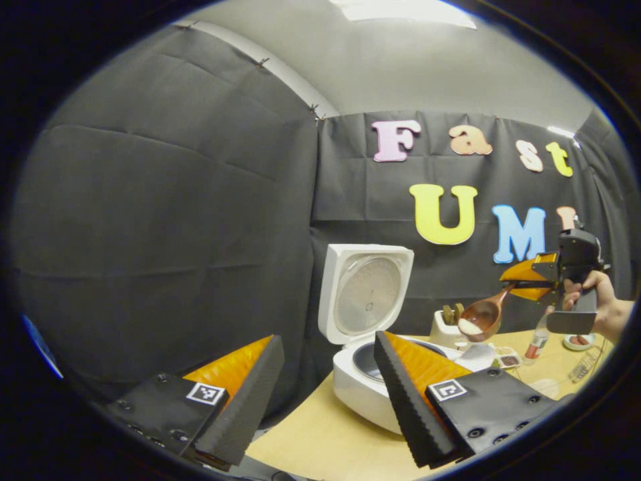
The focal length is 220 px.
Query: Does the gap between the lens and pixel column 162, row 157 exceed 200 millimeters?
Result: yes
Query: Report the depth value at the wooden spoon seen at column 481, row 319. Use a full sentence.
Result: From the look of it, the wooden spoon seen at column 481, row 319 is 247 millimeters from the camera.
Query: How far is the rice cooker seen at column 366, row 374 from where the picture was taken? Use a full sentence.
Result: The rice cooker seen at column 366, row 374 lies at roughly 330 millimeters from the camera.
